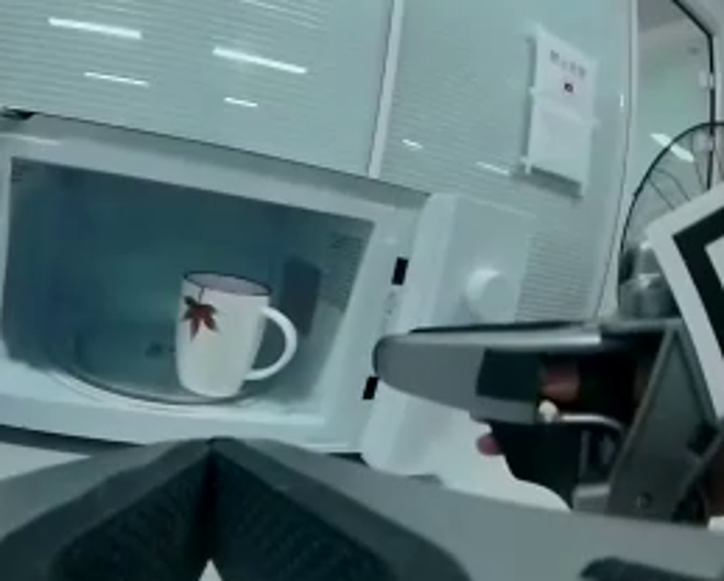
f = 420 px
A string stretched from the point at (501, 74) to the point at (389, 157) would measure 0.497 m.
A string stretched from the point at (9, 227) to the point at (563, 205) would measure 1.602 m.
A string stretched from the point at (501, 442) to the point at (269, 428) would measure 0.188 m.
The distance between the camera and the point at (501, 442) comes out to 0.228 m.
Of the point at (9, 227) and the point at (577, 196), the one farther from the camera is the point at (577, 196).
The point at (563, 205) lies at roughly 1.492 m from the camera.
The distance from the camera to the point at (501, 74) is 1.257 m.
